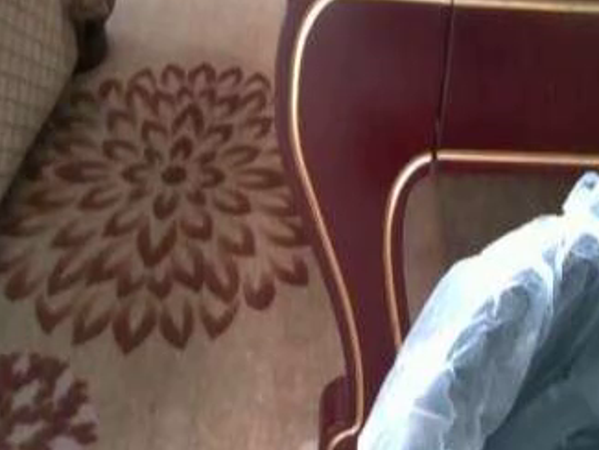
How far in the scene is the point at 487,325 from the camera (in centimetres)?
20.2

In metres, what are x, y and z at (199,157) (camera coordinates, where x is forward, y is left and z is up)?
(1.066, 0.167, 0.084)

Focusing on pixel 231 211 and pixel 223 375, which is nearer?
pixel 223 375

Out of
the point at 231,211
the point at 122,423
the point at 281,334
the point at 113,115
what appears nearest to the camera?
the point at 122,423

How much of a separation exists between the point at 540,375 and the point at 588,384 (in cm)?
2.3

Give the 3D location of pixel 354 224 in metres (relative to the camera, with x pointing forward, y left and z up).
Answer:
(0.507, -0.047, 0.001)

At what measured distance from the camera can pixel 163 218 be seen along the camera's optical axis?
0.976 m

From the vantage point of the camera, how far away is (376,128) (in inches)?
18.24

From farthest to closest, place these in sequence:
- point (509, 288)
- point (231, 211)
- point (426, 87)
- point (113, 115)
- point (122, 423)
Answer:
point (113, 115) > point (231, 211) > point (122, 423) > point (426, 87) > point (509, 288)

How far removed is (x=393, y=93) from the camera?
1.468ft

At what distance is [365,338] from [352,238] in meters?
0.092

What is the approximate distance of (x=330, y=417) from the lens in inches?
25.94

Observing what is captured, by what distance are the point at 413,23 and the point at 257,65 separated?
0.852 meters

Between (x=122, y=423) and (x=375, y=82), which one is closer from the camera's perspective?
(x=375, y=82)

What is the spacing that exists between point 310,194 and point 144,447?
37.1 cm

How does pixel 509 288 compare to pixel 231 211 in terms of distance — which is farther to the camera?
pixel 231 211

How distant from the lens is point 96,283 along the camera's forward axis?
2.935 ft

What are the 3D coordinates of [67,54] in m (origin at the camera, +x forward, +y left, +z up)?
(1.114, 0.396, 0.217)

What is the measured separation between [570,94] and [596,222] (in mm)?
245

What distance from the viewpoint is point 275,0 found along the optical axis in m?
1.434

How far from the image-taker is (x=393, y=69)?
43.9 centimetres

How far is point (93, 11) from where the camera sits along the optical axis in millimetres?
1135

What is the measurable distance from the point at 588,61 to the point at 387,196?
170mm
